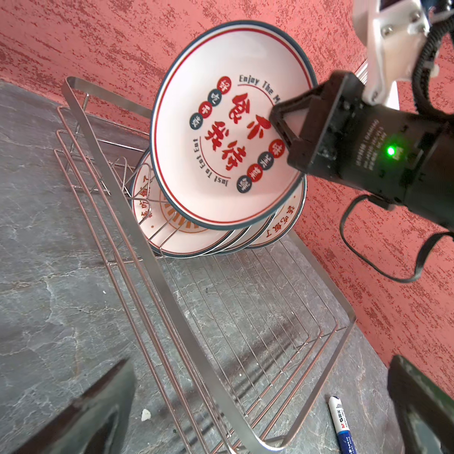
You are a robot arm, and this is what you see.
Input: From the tips of the fingers, how far forward along the approach axis is the dish rack located at (243, 341), in centimetres? Return JSON.
Output: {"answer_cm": 19.8}
Input: teleop check: sideways distance from claw to the red-character plate located at (227, 178), in centimetres? Return JSON. Use signs: + is left.
Output: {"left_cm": 3.4}
Input: how far sideways is the dish rack located at (243, 341) from the tool tip
In centimetres, please. Return JSON. Positive means left.
Output: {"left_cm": 2.3}
Input: How far does the hand need to go straight ahead to be even with the red-character plate located at (227, 178), in centimetres? Return JSON.
Output: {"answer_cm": 21.3}
